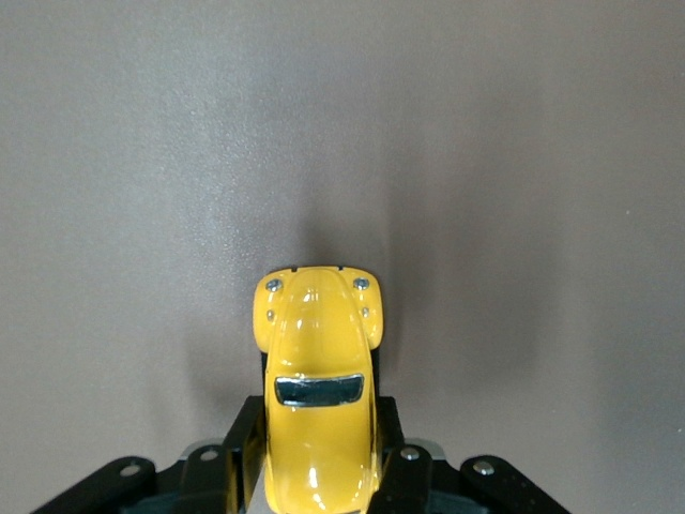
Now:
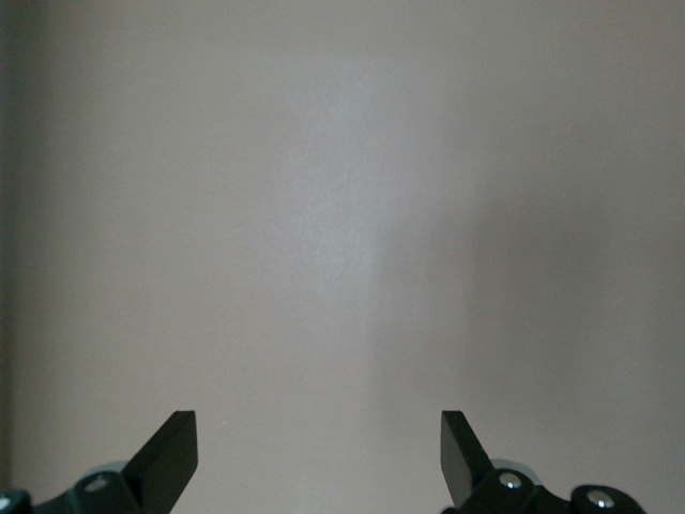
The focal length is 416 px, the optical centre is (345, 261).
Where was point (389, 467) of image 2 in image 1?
out of view
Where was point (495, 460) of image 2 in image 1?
on the gripper
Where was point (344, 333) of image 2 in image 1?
[112, 387]
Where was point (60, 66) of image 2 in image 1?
out of view
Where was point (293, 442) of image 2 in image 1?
out of view
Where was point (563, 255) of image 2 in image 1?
[584, 119]
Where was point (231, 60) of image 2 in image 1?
out of view
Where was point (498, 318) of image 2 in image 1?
[463, 287]
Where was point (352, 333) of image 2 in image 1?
[134, 383]
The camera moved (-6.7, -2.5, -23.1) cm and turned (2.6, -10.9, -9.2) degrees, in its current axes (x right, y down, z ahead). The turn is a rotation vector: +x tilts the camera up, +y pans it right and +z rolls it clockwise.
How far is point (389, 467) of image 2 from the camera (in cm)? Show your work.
In image 1: out of view, so can't triangulate
Depth by eye: about 41.5 cm
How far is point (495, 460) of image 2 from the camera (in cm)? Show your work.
In image 1: it moves with the camera, so can't triangulate
Depth by eye: about 39.9 cm
